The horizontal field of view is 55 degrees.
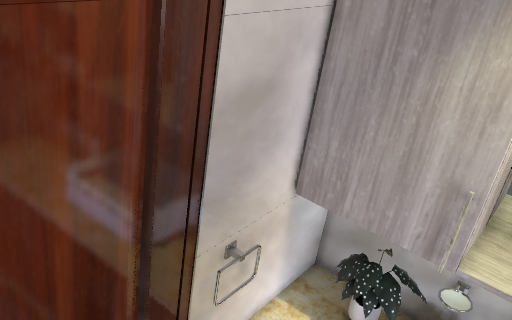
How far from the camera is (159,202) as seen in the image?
1031 millimetres

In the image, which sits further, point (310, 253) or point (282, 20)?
point (310, 253)

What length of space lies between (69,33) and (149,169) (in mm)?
336

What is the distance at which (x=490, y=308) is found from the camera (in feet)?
5.19

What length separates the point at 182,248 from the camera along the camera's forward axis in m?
1.17

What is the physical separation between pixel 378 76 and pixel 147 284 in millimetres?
760

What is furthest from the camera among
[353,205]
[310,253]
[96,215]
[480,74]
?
[310,253]

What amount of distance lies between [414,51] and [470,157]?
0.939 feet

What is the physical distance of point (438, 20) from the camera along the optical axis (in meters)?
1.12

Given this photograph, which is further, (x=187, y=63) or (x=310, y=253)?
(x=310, y=253)

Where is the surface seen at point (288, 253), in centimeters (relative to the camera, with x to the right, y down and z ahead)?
(11.4, 32.8, 171.1)

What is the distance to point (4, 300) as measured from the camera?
0.81m

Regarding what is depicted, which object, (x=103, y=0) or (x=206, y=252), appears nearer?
(x=103, y=0)

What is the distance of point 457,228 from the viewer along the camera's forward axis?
1.19m

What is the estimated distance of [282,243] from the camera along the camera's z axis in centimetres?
163.2

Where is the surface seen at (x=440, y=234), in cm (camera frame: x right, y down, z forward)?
(47.8, 19.3, 126.5)

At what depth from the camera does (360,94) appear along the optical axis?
1.29 m

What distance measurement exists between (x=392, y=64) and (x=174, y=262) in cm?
72.2

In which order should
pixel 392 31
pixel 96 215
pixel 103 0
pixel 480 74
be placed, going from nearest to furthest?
pixel 103 0 → pixel 96 215 → pixel 480 74 → pixel 392 31

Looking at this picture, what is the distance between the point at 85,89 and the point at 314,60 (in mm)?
707

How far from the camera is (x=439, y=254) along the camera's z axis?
128.3cm

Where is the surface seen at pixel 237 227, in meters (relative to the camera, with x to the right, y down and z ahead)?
(-0.051, 0.185, 1.335)

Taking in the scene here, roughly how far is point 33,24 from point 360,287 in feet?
4.16
